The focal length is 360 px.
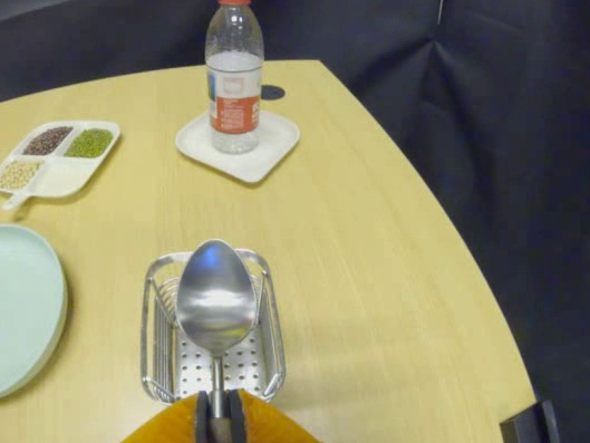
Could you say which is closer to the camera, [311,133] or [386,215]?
[386,215]

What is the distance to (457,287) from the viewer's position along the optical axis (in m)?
0.322

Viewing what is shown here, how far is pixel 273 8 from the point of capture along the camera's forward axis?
2.278 feet

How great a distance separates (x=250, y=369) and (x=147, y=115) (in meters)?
0.441

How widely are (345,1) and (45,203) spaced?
804 millimetres

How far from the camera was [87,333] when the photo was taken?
0.253 m

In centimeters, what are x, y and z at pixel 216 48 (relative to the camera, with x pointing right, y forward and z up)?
(-7.1, 31.9, 20.3)

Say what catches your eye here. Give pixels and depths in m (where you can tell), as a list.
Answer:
- plate (11, 297): 0.249 m
- wire cutlery holder (271, 353)
- spoon (215, 302): 0.152 m

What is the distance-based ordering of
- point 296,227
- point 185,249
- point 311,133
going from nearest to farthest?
point 185,249 → point 296,227 → point 311,133

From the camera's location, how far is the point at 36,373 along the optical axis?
0.203m

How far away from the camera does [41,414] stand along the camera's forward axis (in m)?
0.189

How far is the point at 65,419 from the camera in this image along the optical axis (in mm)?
193

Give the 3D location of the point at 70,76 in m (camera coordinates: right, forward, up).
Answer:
(-0.494, 0.645, 0.398)

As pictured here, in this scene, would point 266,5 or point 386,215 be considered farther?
point 266,5

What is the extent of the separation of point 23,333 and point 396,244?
1.191 feet

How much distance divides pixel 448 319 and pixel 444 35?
83.0 centimetres

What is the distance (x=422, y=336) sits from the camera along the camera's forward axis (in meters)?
0.283

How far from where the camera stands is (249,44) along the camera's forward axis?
0.323m
